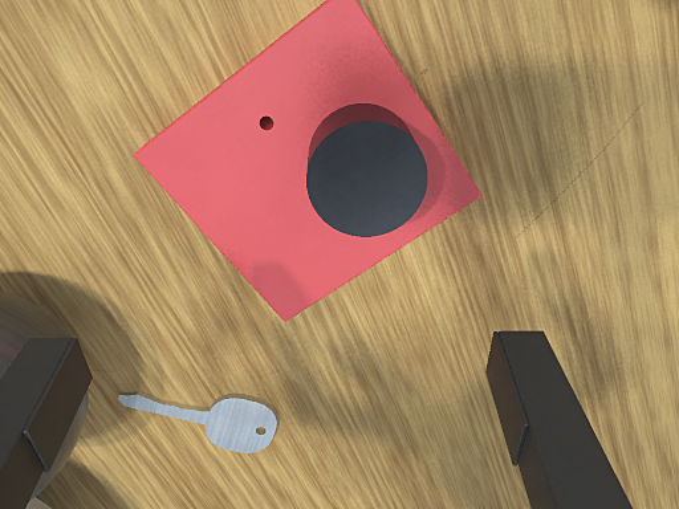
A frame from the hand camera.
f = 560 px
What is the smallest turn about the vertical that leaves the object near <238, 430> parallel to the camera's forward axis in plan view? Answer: 68°.
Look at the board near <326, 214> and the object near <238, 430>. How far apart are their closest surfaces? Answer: 1.7 inches.
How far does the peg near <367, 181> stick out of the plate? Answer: 0.9 inches.
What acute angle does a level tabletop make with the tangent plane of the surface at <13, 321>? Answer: 86°.
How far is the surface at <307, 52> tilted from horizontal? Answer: 0°.
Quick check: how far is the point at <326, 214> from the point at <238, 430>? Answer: 4.4 inches.
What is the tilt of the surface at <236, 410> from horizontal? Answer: 0°.
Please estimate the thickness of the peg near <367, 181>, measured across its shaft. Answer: 1.2 inches.
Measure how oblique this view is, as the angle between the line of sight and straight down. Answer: 26°.
